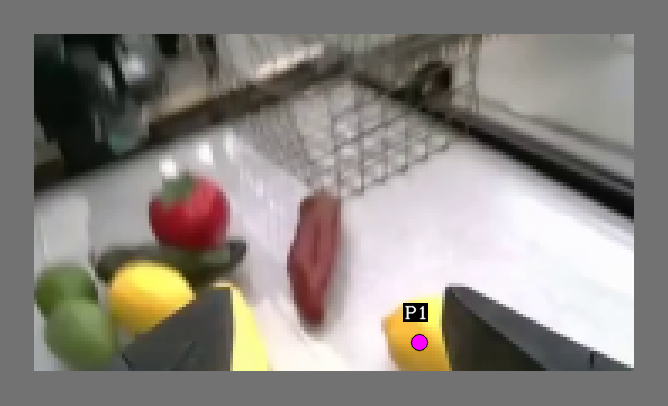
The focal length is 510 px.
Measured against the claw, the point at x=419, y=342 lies right.
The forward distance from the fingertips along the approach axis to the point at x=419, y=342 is 14 centimeters.
